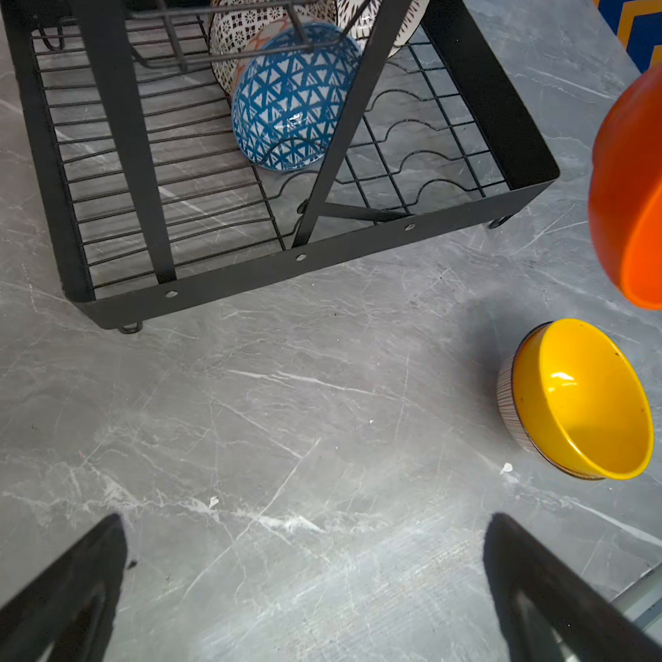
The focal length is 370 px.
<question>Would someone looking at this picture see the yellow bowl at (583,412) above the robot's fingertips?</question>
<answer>Yes.</answer>
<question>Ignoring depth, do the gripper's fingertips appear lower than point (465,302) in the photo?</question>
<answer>Yes.</answer>
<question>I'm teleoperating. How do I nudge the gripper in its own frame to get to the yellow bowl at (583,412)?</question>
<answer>Shift 0.228 m right, 0.112 m down and 0.182 m forward.</answer>
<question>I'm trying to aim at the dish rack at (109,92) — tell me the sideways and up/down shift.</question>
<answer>Just 0.063 m left and 0.096 m up.</answer>
